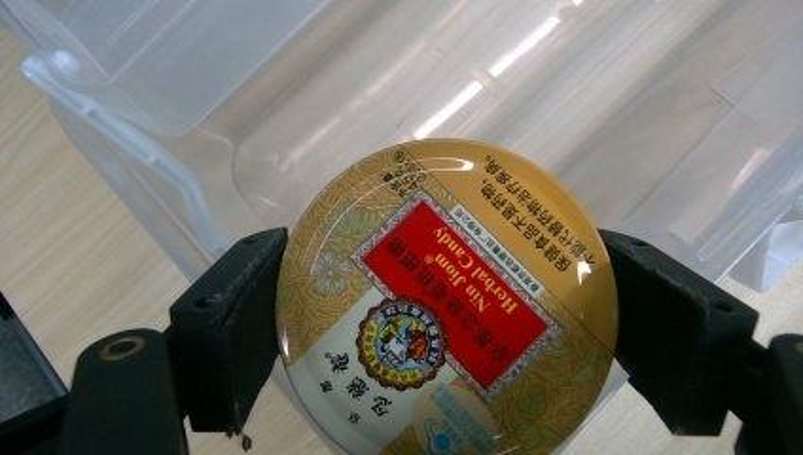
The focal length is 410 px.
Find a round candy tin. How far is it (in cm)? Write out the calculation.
Location: (447, 304)
Edge pixels: (279, 299), (614, 294)
Size in pixels = √((614 - 279)² + (299 - 294)²) = 335 px
True size ≈ 6.6 cm
Depth = focal length · true size / size in pixels = 410 · 6.6 / 335 = 8.1 cm
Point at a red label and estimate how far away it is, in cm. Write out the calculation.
Location: (427, 266)
Edge pixels: (390, 230), (517, 358)
Size in pixels = √((517 - 390)² + (358 - 230)²) = 180 px
True size ≈ 3.4 cm
Depth = focal length · true size / size in pixels = 410 · 3.4 / 180 = 7.7 cm
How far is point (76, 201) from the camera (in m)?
0.233
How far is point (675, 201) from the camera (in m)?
0.204
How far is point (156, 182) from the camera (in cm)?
23.0
